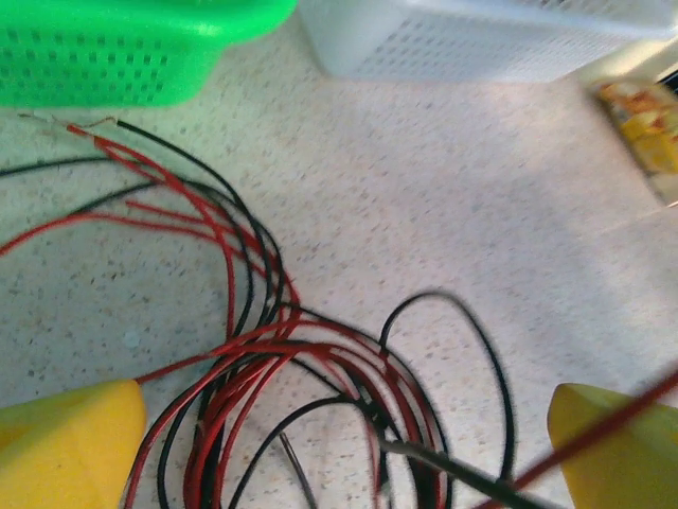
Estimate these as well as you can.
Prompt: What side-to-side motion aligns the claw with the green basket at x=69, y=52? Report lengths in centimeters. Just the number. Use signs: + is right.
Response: -11.3

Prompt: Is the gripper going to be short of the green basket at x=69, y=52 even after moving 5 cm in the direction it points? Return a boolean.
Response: True

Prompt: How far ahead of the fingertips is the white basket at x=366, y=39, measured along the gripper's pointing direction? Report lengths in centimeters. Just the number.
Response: 22.0

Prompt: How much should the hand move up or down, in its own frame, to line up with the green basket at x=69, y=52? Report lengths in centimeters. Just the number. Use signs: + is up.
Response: 7.0

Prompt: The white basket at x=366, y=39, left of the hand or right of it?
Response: right

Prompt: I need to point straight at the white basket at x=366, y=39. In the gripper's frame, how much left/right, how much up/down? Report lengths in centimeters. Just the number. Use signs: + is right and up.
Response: 1.1, 7.5

